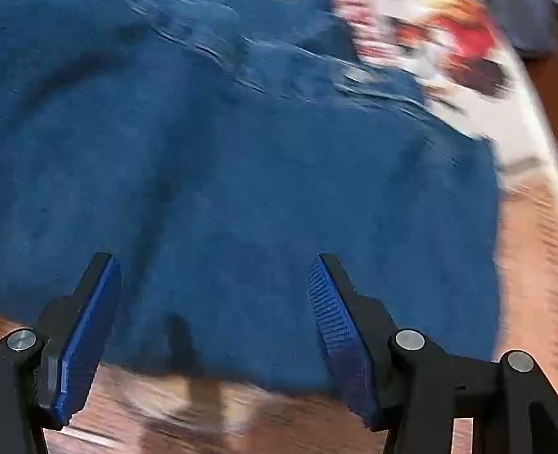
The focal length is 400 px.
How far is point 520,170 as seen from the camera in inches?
12.15

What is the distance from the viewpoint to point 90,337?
3.26 inches

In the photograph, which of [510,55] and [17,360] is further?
[510,55]

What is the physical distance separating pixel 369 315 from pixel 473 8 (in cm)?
48.7

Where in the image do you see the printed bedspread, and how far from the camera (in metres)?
[545, 227], 0.267 metres

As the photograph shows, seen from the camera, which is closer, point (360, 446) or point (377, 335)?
point (377, 335)

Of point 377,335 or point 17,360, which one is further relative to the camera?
point 377,335

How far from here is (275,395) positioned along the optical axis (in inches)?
7.96

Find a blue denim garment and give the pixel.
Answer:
(108, 124)

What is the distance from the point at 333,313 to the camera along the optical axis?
0.10 metres

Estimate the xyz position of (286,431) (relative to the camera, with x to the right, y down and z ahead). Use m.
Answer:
(0.008, 0.110, 0.194)

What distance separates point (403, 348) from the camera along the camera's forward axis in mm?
79

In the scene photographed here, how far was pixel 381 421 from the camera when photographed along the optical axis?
0.07 metres

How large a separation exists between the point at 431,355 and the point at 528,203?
0.905 feet

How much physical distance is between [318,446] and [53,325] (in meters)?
0.17

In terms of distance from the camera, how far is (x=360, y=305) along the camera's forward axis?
0.310ft

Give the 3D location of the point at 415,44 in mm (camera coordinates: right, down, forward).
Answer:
(157, -190, 384)

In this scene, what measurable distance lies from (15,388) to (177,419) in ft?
0.49

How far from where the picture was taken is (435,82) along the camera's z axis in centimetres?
36.5
